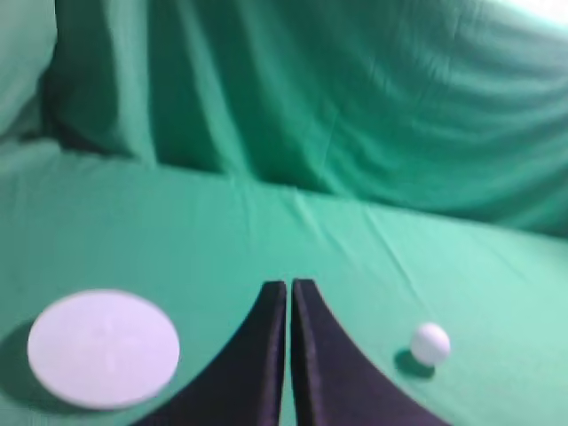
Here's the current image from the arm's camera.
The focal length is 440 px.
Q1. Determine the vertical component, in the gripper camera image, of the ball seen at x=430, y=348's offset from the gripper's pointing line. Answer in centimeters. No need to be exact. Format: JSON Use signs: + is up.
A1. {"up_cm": -22}

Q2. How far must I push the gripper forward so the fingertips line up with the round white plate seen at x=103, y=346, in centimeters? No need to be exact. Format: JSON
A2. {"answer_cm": 19}

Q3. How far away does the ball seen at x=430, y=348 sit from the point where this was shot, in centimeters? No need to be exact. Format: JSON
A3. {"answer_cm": 44}

